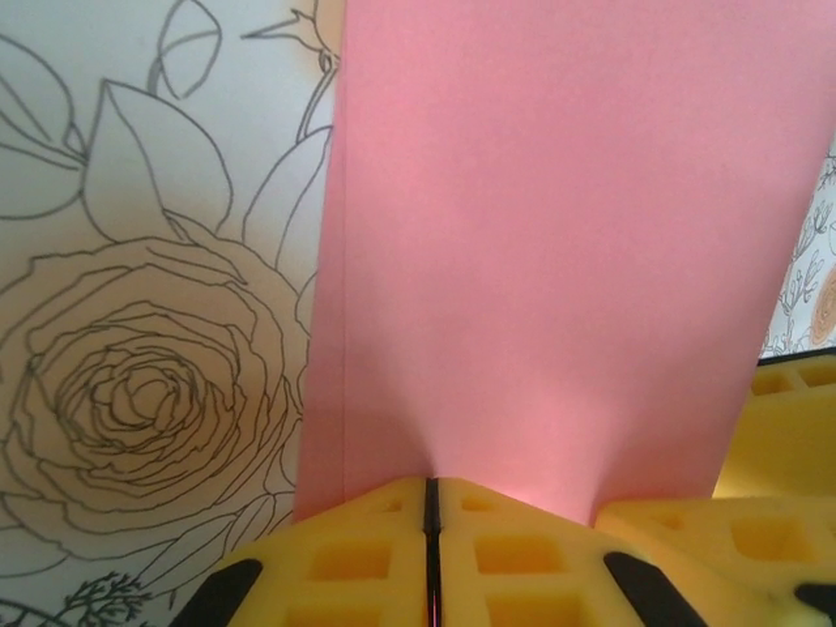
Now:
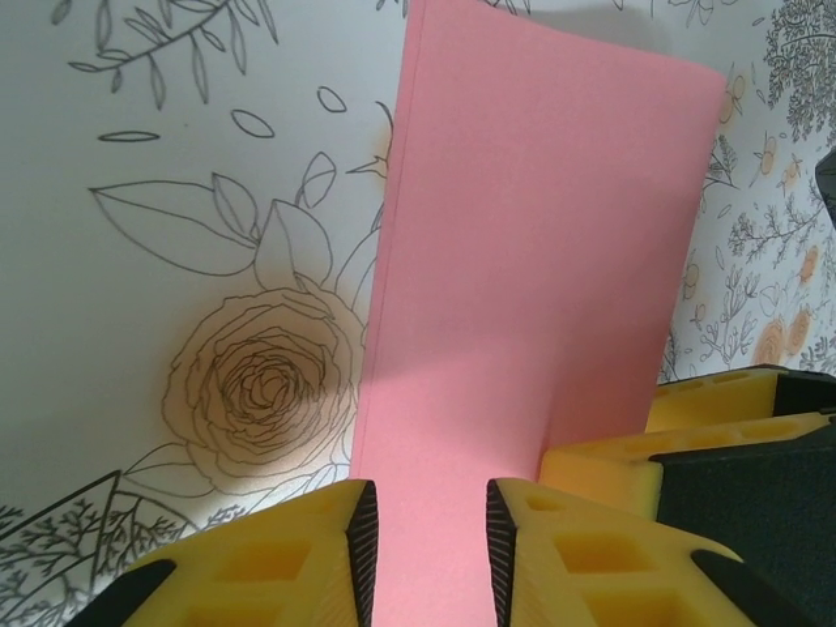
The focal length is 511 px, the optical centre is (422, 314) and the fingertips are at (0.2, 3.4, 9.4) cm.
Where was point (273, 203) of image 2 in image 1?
[104, 86]
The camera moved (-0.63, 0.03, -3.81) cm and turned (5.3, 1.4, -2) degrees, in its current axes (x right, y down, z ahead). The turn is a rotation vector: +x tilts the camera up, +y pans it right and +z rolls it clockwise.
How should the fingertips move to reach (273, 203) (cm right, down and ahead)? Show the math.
Same point in image 1: (104, 86)
Lens distortion: small
Corrected for the turn = (104, 86) rotated by (-5.3, -1.4, 2) degrees = (106, 127)
Parallax in x = 106 - 273 = -167 px
Pixels from centre = 106 - 422 = -316 px
Depth = (focal length * move right - pixels from centre * move ahead) / parallax = (511 * (-0.63) - (-316) * (-3.81)) / (-167) = (-321.93 - 1203.96) / (-167) = -1525.89 / (-167) = 9.1 cm
Right of the camera = (x - centre x) * depth / focal length = (273 - 422) * 9.1 / 511 = -2.7 cm
Down from the camera = (y - centre y) * depth / focal length = (203 - 314) * 9.1 / 511 = -2.0 cm
From the fingertips = (right, down, depth) - fingertips = (-2.7, -2.0, 9.1) - (0.2, 3.4, 9.4) = (-2.9, -5.4, -0.3) cm
Would the fingertips close on that exact spot? no
